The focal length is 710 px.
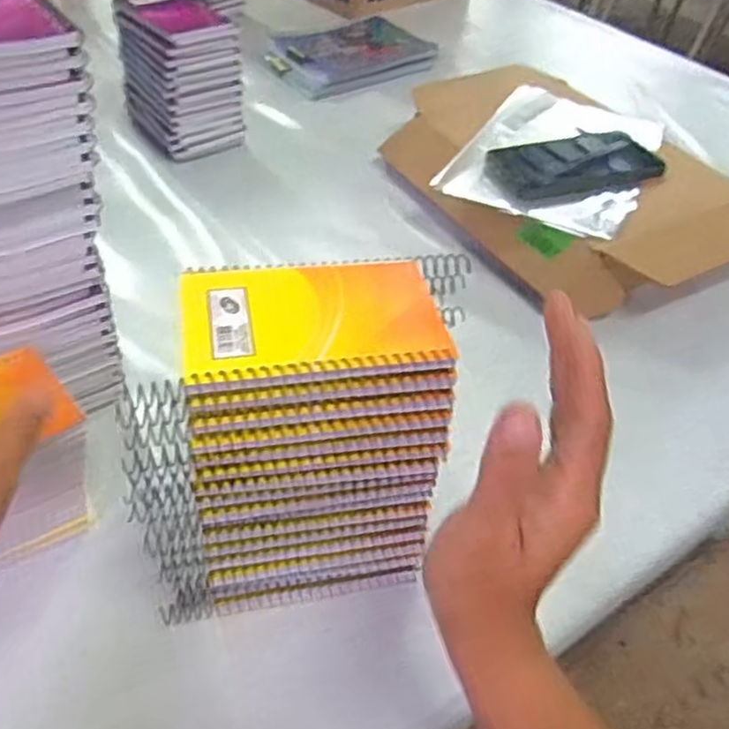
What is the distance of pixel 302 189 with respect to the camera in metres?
0.785

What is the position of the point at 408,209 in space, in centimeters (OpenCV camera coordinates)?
(4.7, -17.0, 77.1)

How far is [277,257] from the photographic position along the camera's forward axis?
0.713 m

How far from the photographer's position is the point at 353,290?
37.3 cm

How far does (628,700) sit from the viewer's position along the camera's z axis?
3.400 feet

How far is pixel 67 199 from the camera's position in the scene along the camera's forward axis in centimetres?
41.2

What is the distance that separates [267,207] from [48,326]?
35.2cm

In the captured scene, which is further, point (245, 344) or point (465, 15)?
point (465, 15)

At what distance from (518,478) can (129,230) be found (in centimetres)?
49.8

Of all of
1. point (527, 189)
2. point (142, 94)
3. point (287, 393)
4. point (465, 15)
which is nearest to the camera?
point (287, 393)

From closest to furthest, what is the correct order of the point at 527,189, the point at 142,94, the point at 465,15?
the point at 527,189 → the point at 142,94 → the point at 465,15

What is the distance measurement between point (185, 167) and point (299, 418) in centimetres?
54.0

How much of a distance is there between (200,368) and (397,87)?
29.80 inches

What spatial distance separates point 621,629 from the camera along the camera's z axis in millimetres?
1073

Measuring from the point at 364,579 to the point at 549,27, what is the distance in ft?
3.626

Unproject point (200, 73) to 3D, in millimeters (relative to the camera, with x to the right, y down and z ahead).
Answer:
(-178, -317, 742)

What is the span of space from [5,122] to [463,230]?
0.449 meters

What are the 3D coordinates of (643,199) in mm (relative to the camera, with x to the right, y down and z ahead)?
(266, -159, 691)

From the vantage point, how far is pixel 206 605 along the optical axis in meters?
0.425

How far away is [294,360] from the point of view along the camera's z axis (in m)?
0.330

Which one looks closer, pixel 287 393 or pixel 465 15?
pixel 287 393

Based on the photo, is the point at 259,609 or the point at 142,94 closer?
the point at 259,609

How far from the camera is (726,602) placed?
1.119m
